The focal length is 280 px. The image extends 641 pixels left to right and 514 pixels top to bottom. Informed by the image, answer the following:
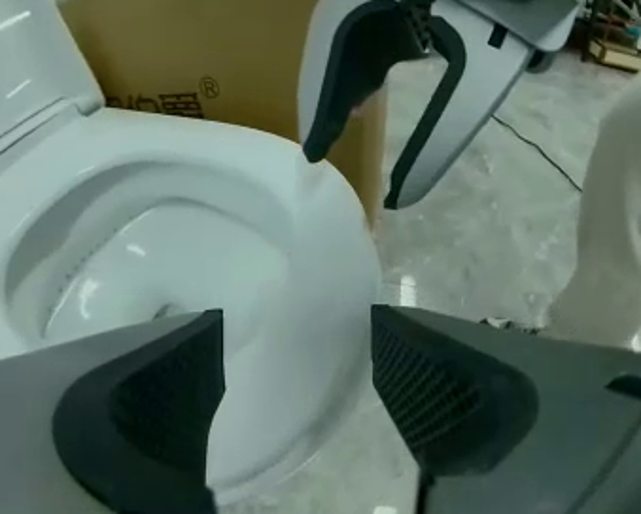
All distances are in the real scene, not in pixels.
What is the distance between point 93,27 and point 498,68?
21.45 inches

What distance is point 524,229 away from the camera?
2.330 feet

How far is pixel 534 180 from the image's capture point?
0.81 metres

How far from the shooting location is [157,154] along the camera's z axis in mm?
287

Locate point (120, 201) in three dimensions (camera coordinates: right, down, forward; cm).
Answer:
(-29.0, -6.6, 35.4)

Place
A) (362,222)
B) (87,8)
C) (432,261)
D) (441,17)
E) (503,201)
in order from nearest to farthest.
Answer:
(441,17), (362,222), (87,8), (432,261), (503,201)

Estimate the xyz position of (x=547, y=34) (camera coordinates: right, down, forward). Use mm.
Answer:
(97, -81, 76)

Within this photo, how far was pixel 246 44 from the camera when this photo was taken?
10.99 inches

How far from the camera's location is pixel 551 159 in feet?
2.83

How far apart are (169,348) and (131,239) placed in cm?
41.6

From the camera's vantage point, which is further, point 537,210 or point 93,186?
point 537,210

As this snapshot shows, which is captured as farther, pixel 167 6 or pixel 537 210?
pixel 537 210

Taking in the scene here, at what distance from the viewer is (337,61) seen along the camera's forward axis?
0.391 feet

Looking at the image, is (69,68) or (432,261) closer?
(69,68)

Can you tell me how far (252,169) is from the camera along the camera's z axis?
250 mm

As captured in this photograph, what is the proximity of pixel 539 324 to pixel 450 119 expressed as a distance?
0.66m

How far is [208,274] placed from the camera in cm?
37.9

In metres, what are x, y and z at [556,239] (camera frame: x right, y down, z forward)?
(0.646, -0.010, 0.681)

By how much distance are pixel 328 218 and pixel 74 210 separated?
0.34m

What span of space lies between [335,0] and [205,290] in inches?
14.74

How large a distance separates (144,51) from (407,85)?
4.235ft

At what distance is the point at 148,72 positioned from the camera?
327mm

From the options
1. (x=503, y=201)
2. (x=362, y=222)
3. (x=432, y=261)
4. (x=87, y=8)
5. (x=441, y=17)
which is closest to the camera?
(x=441, y=17)
